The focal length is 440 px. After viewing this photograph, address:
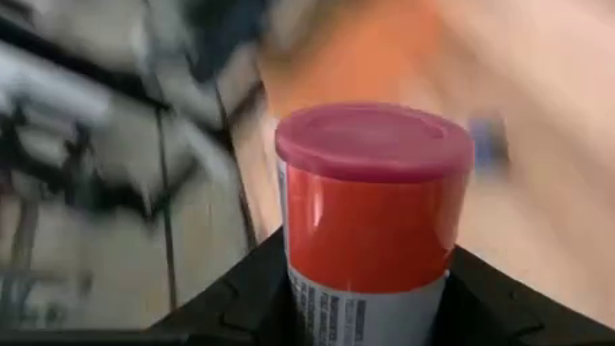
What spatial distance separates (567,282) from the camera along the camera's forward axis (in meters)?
0.341

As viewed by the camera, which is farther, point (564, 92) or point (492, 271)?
point (564, 92)

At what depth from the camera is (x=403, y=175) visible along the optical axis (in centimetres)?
6.2

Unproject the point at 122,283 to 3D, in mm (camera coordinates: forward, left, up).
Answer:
(2837, 1196, -714)

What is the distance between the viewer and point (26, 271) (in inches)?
119.06

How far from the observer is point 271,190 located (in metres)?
0.658

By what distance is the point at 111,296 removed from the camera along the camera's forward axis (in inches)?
113.88

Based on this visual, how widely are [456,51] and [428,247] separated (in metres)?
0.473

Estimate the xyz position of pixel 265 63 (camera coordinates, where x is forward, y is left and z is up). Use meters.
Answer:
(0.672, 0.065, 0.167)

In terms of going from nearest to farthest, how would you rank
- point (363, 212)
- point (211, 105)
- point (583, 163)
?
1. point (363, 212)
2. point (583, 163)
3. point (211, 105)

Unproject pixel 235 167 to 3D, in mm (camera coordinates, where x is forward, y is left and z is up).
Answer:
(744, 122, 9)

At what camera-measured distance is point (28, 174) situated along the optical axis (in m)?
3.520

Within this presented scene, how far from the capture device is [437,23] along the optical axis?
0.524 m

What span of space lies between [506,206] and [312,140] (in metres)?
0.375

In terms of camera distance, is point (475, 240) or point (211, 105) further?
point (211, 105)

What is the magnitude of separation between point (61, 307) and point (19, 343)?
391.6cm

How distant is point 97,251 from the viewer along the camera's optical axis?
3310 millimetres

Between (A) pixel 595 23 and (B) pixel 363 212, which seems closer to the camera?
(B) pixel 363 212

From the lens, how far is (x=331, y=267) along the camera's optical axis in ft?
0.226

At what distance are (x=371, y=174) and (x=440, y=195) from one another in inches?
0.45

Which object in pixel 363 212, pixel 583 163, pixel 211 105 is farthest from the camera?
pixel 211 105

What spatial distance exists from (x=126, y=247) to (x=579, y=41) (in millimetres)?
3033

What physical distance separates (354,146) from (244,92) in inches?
29.03
